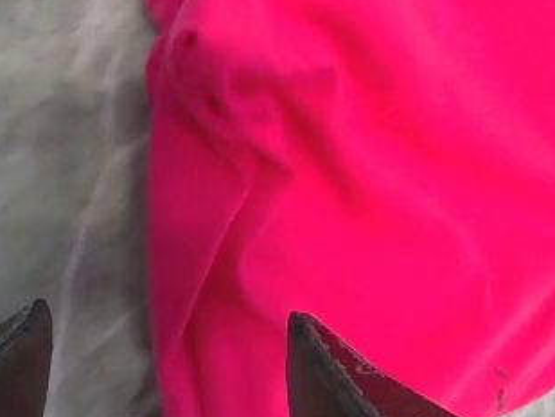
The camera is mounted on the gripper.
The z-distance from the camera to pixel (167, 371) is 20.4 centimetres.
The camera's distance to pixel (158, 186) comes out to 20.4 centimetres.
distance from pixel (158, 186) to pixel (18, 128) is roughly 4.3 centimetres
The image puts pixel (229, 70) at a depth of 18.9 centimetres.
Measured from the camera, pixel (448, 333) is 24.4 centimetres away.
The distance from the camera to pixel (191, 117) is 19.9 centimetres.
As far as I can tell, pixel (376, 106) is 22.3 centimetres from the camera.
